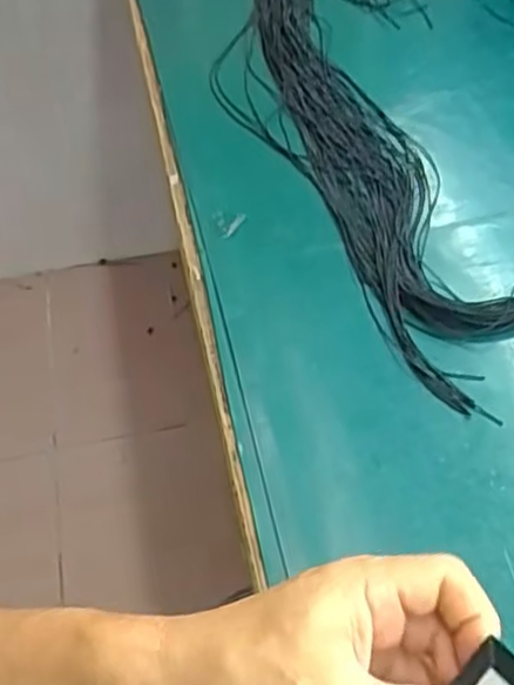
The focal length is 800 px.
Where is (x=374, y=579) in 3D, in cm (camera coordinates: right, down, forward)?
(4.7, 9.5, 31.5)

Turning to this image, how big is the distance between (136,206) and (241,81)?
90.6cm

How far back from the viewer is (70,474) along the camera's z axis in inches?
54.94

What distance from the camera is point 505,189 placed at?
1.929 ft

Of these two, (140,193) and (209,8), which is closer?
(209,8)

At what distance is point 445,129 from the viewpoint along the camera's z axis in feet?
2.096

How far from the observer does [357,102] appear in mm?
654

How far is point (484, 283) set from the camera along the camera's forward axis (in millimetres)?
534

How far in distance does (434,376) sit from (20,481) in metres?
1.066

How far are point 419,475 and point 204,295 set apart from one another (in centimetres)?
19.5

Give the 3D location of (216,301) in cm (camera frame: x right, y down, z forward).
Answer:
(-2.7, -2.8, 54.8)

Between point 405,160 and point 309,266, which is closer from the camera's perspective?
point 309,266

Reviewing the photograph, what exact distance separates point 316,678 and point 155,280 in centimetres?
137.7

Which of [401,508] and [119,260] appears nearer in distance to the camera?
[401,508]

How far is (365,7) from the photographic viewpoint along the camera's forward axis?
2.503 feet

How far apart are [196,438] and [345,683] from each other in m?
1.097

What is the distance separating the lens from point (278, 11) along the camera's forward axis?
29.73 inches

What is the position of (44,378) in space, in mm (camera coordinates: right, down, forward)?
(-387, 67, 1506)

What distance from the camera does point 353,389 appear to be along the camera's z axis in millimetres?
481

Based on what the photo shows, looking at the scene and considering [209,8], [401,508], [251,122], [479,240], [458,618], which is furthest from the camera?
[209,8]

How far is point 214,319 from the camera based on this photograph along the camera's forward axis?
1.769 ft

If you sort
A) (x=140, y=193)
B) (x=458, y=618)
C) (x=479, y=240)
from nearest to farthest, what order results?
(x=458, y=618) → (x=479, y=240) → (x=140, y=193)

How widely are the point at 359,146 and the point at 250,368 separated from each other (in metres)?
0.225
